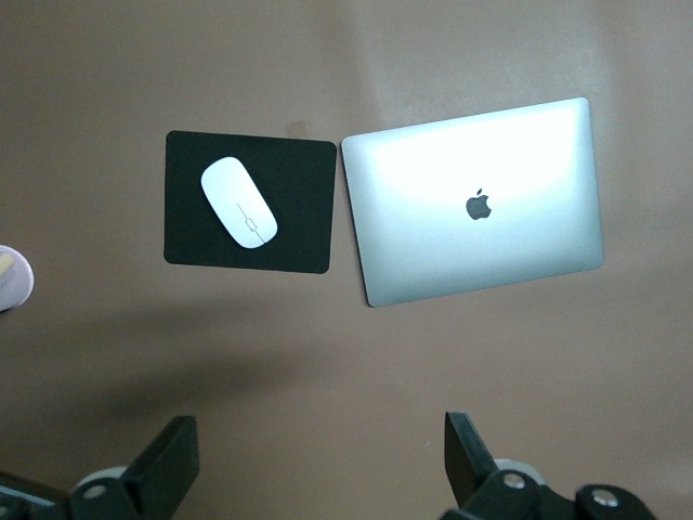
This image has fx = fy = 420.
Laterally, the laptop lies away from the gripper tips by 160 mm to the right.
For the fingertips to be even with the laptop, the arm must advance 360 mm.
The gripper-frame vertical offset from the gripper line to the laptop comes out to 107 mm up.
